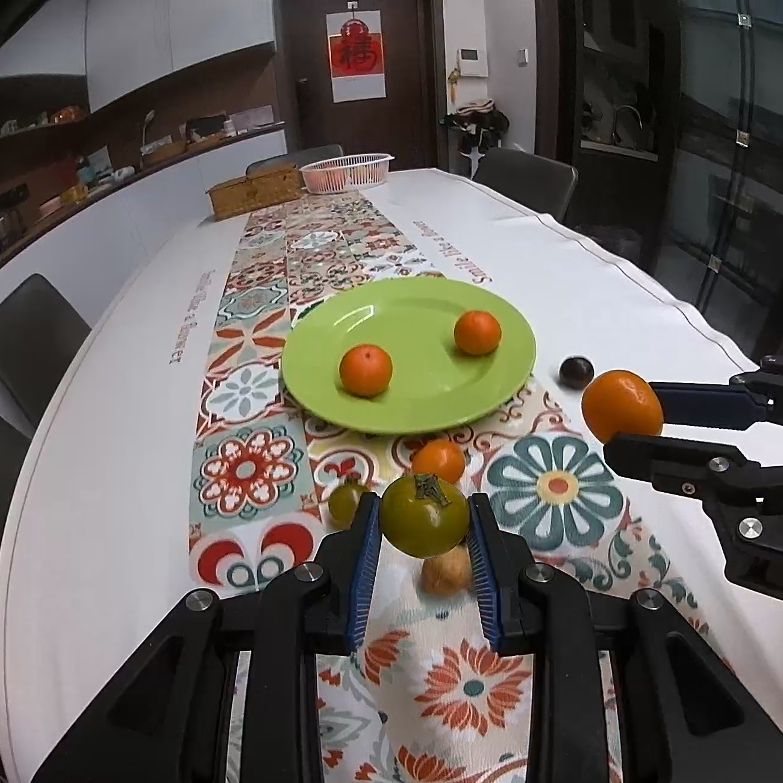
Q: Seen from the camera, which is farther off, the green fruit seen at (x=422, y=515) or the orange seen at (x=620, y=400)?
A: The orange, by depth.
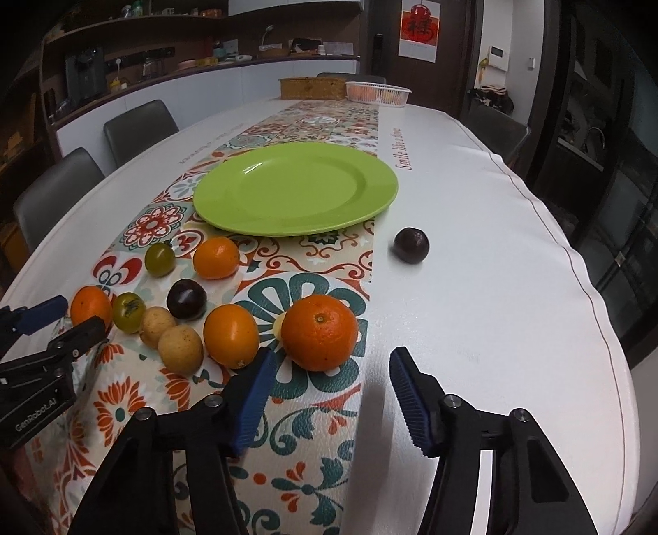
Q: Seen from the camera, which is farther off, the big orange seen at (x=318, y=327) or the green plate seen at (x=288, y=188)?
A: The green plate, by depth.
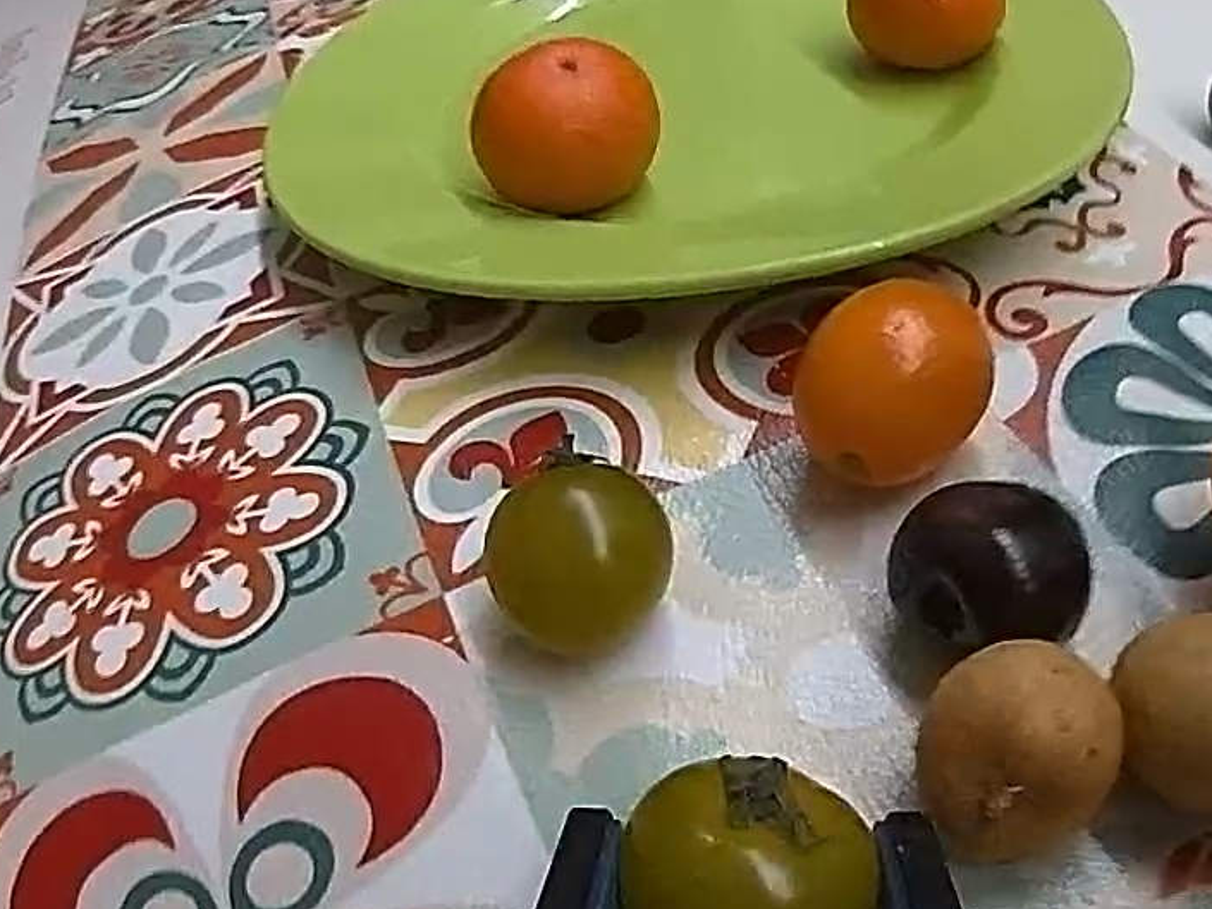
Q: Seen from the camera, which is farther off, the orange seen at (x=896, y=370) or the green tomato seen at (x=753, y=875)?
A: The orange, by depth.
